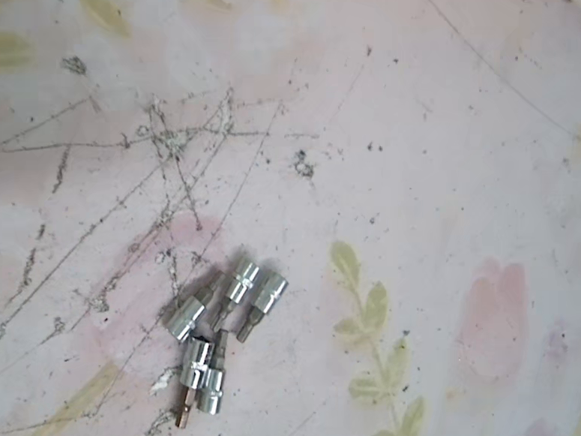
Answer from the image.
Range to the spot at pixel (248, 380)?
Roughly 0.236 metres from the viewpoint.
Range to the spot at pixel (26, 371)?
Roughly 0.184 metres from the viewpoint.
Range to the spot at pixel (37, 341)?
Roughly 0.185 metres from the viewpoint.
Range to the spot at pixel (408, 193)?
Roughly 0.276 metres from the viewpoint.
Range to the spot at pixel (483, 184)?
Roughly 0.302 metres from the viewpoint.
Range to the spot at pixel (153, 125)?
Roughly 0.203 metres from the viewpoint.
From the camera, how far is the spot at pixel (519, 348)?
Looks like 0.328 metres.
